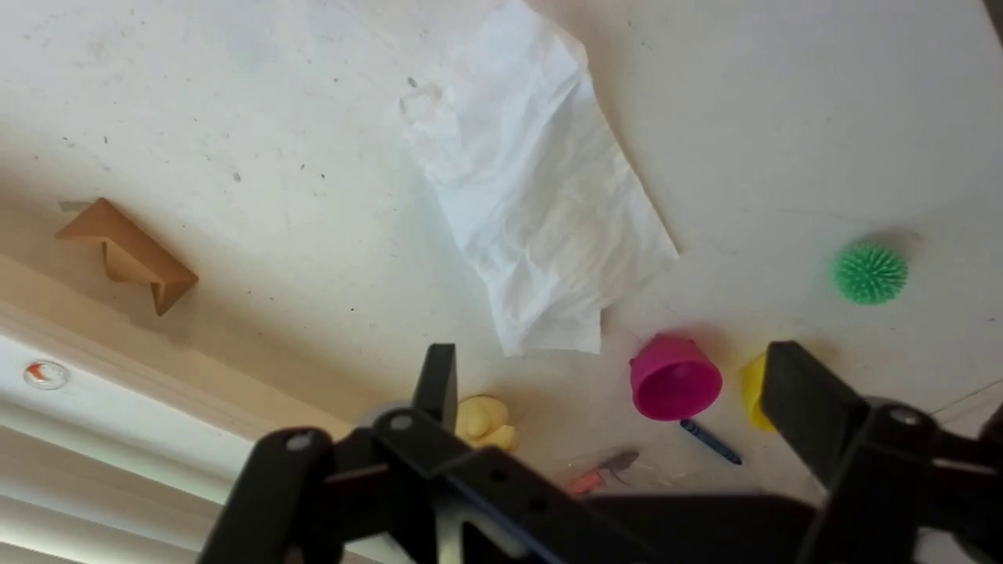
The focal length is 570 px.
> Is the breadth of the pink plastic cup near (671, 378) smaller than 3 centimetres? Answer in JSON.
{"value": false}
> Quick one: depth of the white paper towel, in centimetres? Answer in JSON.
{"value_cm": 28.6}
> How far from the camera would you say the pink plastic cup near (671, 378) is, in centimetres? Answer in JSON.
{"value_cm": 40.5}
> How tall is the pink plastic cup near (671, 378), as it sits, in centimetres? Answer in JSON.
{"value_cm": 3.1}
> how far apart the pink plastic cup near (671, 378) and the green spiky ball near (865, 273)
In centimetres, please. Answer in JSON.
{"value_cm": 13.7}
